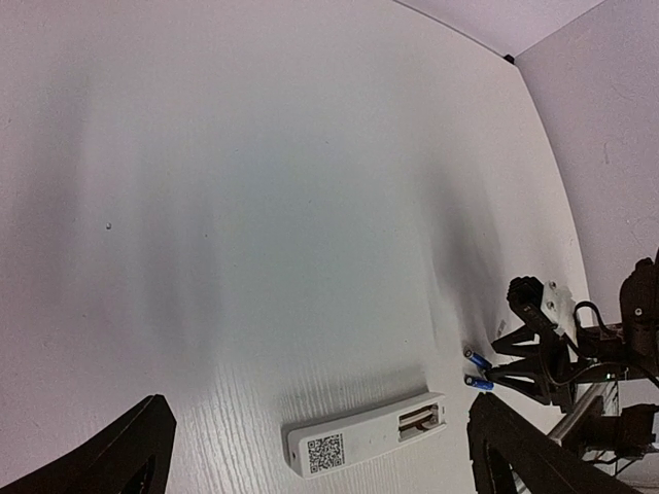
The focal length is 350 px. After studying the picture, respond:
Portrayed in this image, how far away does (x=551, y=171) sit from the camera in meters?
0.59

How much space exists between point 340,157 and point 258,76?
0.360ft

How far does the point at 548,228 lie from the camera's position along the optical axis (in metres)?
0.51

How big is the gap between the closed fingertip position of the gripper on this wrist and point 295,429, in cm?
16.9

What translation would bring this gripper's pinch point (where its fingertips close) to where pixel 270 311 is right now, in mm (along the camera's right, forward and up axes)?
(-36, 159, 1)

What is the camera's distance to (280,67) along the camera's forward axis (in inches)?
12.48

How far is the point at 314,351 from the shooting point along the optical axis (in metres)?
0.26

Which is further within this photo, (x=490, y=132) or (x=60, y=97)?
(x=490, y=132)

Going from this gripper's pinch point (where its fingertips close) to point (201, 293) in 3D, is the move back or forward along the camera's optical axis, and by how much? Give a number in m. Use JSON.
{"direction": "forward", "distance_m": 0.138}

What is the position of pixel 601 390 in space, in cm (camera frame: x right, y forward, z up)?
(55.0, 48.7, -29.2)

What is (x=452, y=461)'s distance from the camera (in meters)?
0.30

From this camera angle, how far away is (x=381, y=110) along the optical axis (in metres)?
0.37

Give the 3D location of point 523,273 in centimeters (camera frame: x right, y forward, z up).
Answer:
(28.5, 43.4, -4.5)

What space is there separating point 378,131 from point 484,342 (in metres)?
0.26

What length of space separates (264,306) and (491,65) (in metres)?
0.65

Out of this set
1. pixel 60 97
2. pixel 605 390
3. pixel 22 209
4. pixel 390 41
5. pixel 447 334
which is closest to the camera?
pixel 22 209

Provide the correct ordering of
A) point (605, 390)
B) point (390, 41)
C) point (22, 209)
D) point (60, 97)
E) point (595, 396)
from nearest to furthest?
point (22, 209)
point (60, 97)
point (390, 41)
point (595, 396)
point (605, 390)

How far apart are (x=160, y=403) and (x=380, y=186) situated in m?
0.29

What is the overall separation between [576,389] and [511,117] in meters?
0.48

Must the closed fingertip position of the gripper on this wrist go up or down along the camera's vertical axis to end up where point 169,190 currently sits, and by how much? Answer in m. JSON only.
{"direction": "up", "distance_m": 0.089}

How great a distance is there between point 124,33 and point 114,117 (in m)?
0.10

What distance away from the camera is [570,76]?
0.58 metres

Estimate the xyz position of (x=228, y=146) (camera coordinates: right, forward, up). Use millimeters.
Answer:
(-74, 269, 76)

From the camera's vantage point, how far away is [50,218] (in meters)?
0.19

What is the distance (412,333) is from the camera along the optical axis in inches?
12.20

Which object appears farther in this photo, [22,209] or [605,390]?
[605,390]

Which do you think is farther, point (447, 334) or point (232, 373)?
point (447, 334)
